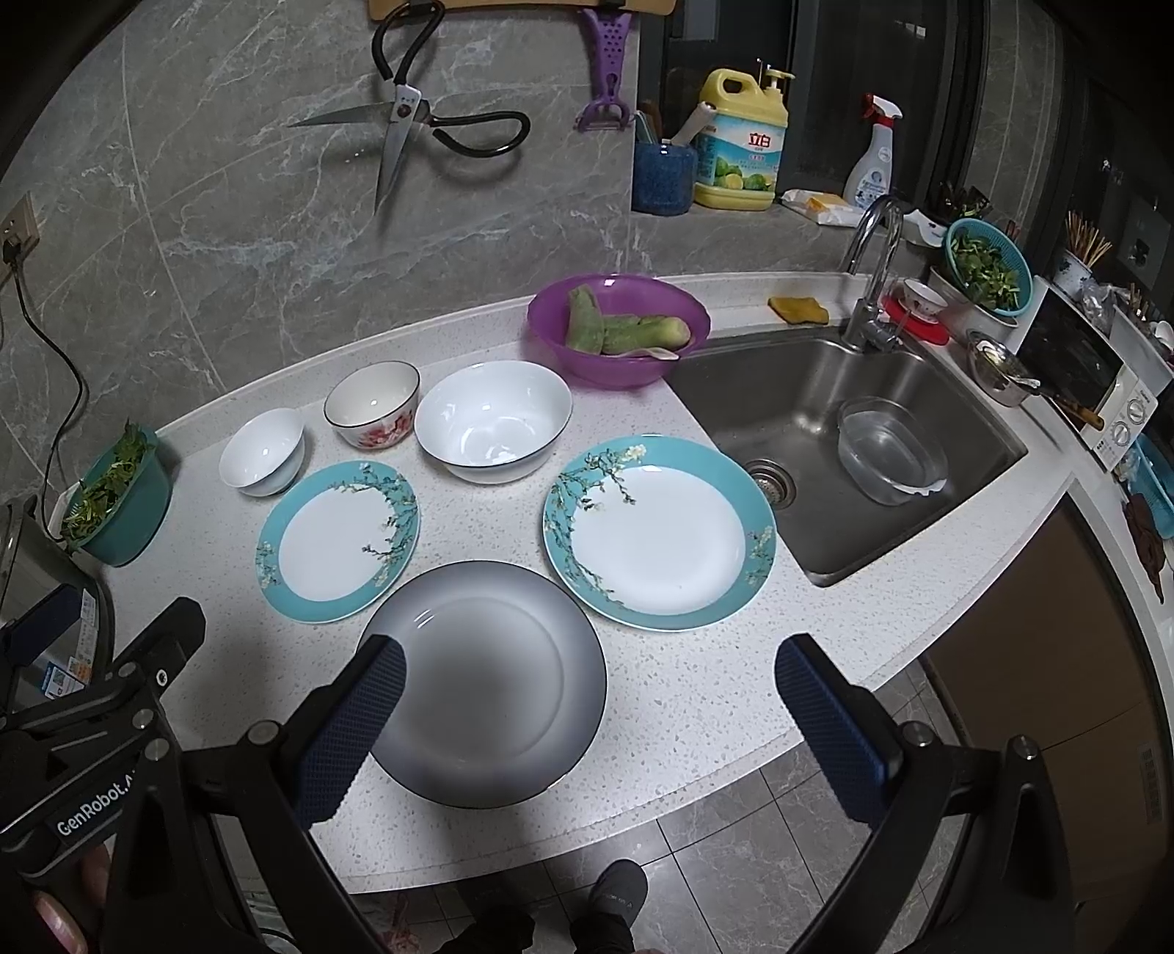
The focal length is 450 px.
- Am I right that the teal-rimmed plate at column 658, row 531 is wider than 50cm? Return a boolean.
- False
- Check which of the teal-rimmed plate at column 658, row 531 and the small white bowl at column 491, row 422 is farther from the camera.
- The small white bowl
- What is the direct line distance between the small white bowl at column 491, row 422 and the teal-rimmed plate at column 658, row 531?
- 9.8in
